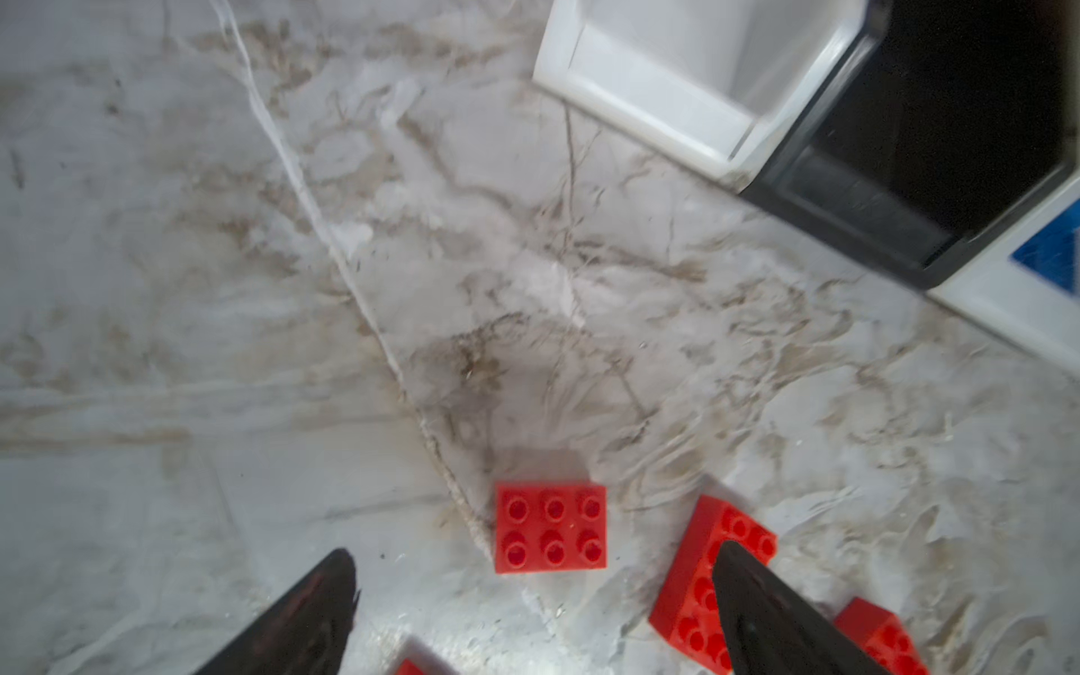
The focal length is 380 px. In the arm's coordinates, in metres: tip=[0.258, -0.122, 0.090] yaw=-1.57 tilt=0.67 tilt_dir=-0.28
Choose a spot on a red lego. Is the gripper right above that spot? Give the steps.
Red lego: pixel (549, 516)
Spot straight below the gripper: (495, 515)
Gap right in the image ≈ 0.022 m
Gap up in the image ≈ 0.000 m
Image right, in the arm's axes = (cos(yaw), sin(yaw)) = (cos(-1.57), sin(-1.57)) = (0.001, -1.000)
Image up, in the arm's axes = (-sin(yaw), cos(yaw)) = (1.000, 0.001)
Move = gap right * image right + gap up * image up = 0.022 * (0.001, -1.000) + 0.000 * (1.000, 0.001) = (0.000, -0.022) m
Goal = tip + move = (0.258, -0.122) + (0.000, -0.022) = (0.258, -0.144) m
Distance to move = sqrt(0.000^2 + (-0.022)^2) = 0.022 m
Lined up (within 0.02 m)? 0.022 >= 0.02, so no
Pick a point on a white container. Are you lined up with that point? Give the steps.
White container: pixel (725, 66)
Spot straight below the gripper: (495, 515)
Gap right in the image ≈ 0.141 m
Gap up in the image ≈ 0.239 m
Image right, in the arm's axes = (cos(yaw), sin(yaw)) = (cos(-1.57), sin(-1.57)) = (0.001, -1.000)
Image up, in the arm's axes = (-sin(yaw), cos(yaw)) = (1.000, 0.001)
Move = gap right * image right + gap up * image up = 0.141 * (0.001, -1.000) + 0.239 * (1.000, 0.001) = (0.239, -0.141) m
Goal = tip + move = (0.258, -0.122) + (0.239, -0.141) = (0.497, -0.263) m
Distance to move = sqrt(0.239^2 + (-0.141)^2) = 0.277 m
Lined up (within 0.02 m)? 0.277 >= 0.02, so no
